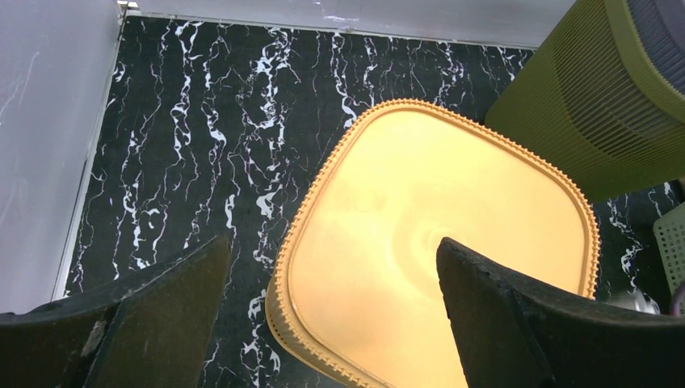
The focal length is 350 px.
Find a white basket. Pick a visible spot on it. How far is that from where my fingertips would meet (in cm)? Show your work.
Where the fingertips would meet: pixel (331, 241), depth ≈ 14.9 cm
White basket: pixel (669, 225), depth ≈ 56.8 cm
Forward = object depth − fingertip depth = 56.8 − 14.9 = 41.9 cm
Right of the fingertips ≈ 55.1 cm
Down from the fingertips ≈ 2.8 cm
Straight-line distance = √(forward² + right² + down²) = √(41.9² + 55.1² + 2.8²) = 69.3 cm
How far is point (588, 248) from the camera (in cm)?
23.9
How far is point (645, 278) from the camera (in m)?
0.573
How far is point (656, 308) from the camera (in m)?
0.558
